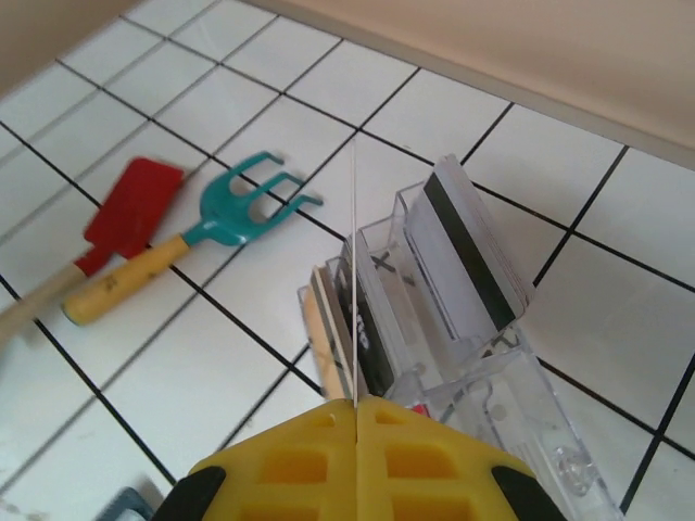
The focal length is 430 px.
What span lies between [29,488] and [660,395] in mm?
398

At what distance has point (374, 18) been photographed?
1.513 feet

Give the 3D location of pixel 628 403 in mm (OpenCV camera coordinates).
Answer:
(166, 82, 251)

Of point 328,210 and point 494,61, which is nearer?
point 328,210

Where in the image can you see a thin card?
[354, 266]

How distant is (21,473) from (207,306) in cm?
16.0

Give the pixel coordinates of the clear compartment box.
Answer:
(478, 369)

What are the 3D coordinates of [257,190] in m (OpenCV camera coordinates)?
(-0.072, -0.060, 0.344)

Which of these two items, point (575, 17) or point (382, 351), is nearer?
point (382, 351)

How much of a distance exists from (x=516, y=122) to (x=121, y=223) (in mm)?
350

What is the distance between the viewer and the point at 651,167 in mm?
327

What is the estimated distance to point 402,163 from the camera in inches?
14.36

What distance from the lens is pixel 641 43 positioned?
12.49 inches

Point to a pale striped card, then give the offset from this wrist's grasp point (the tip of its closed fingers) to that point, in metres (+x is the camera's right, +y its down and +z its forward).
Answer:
(467, 255), offset (0.052, -0.039, 0.101)

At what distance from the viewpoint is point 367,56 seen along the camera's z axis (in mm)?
441

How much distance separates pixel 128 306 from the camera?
0.33 metres

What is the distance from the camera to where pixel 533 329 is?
0.28m

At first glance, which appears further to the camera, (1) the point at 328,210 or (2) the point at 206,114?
(2) the point at 206,114

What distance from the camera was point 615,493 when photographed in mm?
229

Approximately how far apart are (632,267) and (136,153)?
0.44 metres
